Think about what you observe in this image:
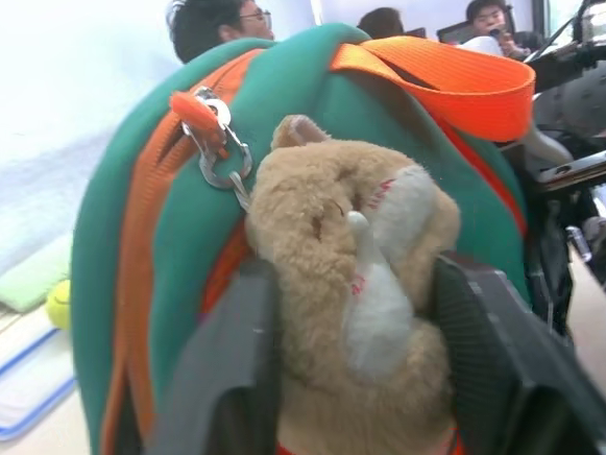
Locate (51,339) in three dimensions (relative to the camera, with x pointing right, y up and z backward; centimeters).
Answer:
(-31.4, -14.1, -51.1)

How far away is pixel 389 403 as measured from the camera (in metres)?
0.08

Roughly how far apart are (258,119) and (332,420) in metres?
0.08

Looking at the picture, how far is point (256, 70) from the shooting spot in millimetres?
137

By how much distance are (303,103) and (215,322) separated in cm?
8.1

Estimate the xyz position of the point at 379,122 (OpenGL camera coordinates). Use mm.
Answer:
(26, 36, -140)

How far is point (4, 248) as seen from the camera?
0.67 m

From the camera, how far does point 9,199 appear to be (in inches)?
26.87

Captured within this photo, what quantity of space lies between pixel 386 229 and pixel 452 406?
3.9 centimetres

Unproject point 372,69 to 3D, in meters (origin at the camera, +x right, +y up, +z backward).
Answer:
(0.024, 0.054, -0.140)

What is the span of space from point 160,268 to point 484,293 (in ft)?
0.26

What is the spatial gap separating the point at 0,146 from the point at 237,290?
785mm

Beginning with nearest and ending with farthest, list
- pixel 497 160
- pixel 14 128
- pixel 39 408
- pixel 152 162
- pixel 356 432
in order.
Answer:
pixel 356 432
pixel 152 162
pixel 497 160
pixel 39 408
pixel 14 128

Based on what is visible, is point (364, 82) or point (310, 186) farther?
point (364, 82)

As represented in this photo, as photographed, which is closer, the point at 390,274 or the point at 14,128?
the point at 390,274

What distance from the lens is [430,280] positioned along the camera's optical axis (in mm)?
92

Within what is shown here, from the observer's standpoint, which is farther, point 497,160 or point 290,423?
point 497,160

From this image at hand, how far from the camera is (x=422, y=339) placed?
0.276 feet

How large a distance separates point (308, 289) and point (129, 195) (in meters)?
0.06

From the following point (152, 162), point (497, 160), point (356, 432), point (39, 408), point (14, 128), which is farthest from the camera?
point (14, 128)

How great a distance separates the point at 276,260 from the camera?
0.09 m

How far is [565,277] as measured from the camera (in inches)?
8.51

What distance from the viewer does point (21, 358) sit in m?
0.48
